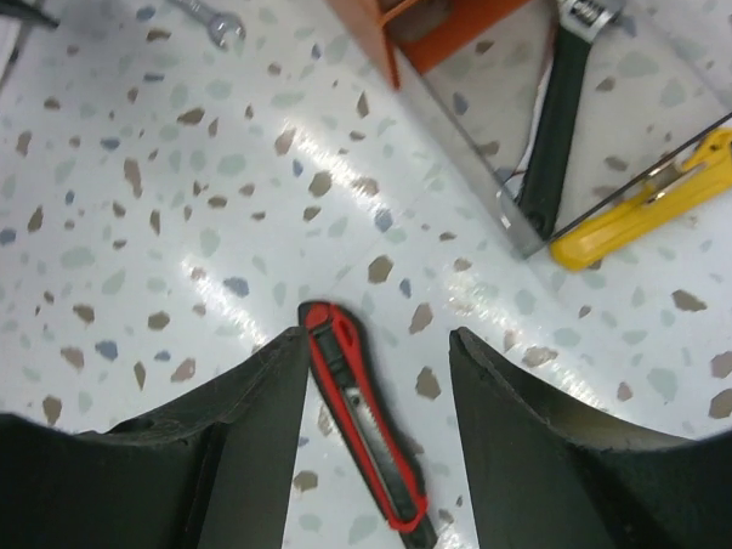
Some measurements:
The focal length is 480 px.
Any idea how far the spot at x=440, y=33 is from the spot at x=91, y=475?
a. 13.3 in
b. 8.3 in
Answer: a.
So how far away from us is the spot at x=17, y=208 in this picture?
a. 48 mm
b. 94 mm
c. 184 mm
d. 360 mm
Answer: d.
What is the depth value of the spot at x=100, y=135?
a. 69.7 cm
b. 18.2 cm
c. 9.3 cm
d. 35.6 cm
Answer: d.
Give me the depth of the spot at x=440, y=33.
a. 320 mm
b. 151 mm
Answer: a.
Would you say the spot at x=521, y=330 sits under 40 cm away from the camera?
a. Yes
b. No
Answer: a.
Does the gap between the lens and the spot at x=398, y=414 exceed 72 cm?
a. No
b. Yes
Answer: a.
